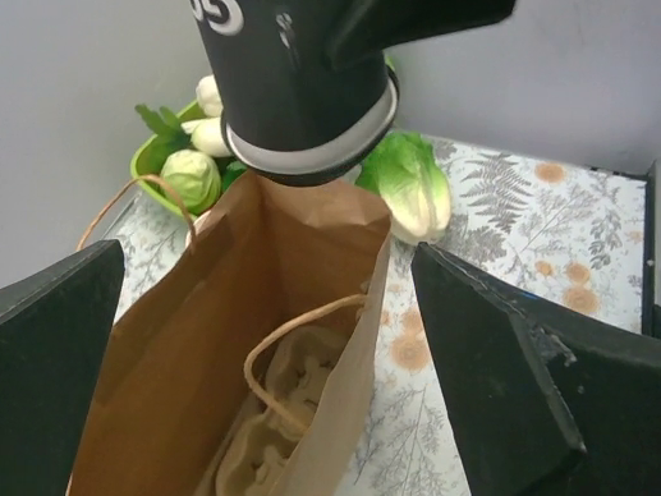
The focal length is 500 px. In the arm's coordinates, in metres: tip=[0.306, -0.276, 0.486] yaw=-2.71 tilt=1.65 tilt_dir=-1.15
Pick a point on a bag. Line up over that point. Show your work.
Bag: pixel (280, 258)
Where the gripper would land: (312, 443)
Gap right in the image ≈ -0.029 m
Gap up in the image ≈ 0.202 m
Image right, in the arm's axes = (cos(yaw), sin(yaw)) = (cos(-2.71), sin(-2.71)) = (-0.908, -0.418)
Image up, in the arm's axes = (-sin(yaw), cos(yaw)) = (0.418, -0.908)
Move = gap right × image right + gap up × image up = -0.029 × (-0.908, -0.418) + 0.202 × (0.418, -0.908) = (0.111, -0.171) m
New position = tip + move = (0.306, -0.276) + (0.111, -0.171) = (0.417, -0.447) m
Length of the move = √(0.111² + (-0.171)²) = 0.204 m
Lined up already (within 0.02 m)? 0.204 ≥ 0.02, so no
